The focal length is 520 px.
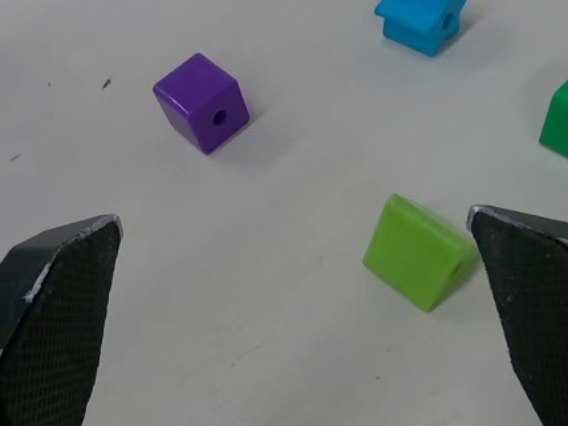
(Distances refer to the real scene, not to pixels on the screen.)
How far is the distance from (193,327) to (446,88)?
0.15 meters

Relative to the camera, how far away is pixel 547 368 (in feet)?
0.28

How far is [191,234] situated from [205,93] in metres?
0.06

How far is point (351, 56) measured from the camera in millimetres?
253

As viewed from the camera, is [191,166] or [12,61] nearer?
[191,166]

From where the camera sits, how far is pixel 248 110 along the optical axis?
0.25 m

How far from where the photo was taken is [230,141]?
23.8cm

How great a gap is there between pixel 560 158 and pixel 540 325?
139 millimetres

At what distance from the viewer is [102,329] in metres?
0.09

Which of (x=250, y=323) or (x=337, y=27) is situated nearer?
(x=250, y=323)

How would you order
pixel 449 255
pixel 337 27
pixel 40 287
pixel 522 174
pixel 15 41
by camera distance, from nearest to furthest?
pixel 40 287 < pixel 449 255 < pixel 522 174 < pixel 337 27 < pixel 15 41

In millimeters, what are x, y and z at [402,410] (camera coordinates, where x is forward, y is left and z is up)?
(164, -36, -60)

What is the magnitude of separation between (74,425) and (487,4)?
258mm

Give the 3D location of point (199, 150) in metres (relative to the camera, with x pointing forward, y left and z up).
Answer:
(0.237, 0.039, 0.029)

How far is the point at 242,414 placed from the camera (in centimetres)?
17.2

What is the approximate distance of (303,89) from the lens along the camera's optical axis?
24.7 cm

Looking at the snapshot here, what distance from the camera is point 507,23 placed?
245 mm

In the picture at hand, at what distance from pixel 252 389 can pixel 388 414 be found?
0.04 meters

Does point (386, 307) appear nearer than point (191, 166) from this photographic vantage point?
Yes

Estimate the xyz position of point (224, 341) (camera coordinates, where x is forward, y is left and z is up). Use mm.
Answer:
(187, 21, -46)

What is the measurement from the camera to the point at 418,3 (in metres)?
0.24

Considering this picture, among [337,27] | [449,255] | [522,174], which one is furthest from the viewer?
[337,27]

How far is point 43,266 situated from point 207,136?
6.50 inches
